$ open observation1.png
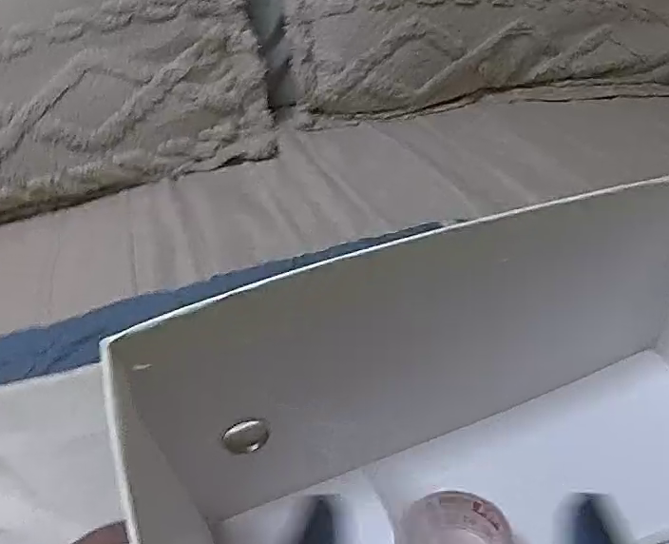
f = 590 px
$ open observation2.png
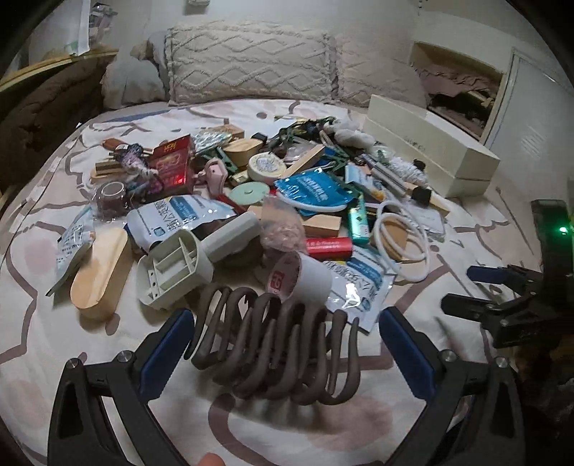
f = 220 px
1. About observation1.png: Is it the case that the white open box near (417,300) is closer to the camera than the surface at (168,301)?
yes
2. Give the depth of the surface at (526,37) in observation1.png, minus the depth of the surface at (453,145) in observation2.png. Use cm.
31.2cm
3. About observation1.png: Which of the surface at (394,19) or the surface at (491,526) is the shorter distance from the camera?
the surface at (491,526)
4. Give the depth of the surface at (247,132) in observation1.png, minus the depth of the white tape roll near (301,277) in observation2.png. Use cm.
44.2cm
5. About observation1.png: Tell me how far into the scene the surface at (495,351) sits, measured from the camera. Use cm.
23.7cm
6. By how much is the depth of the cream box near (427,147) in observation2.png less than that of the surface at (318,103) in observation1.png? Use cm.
23.5cm
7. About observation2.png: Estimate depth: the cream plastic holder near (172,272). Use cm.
14.8cm
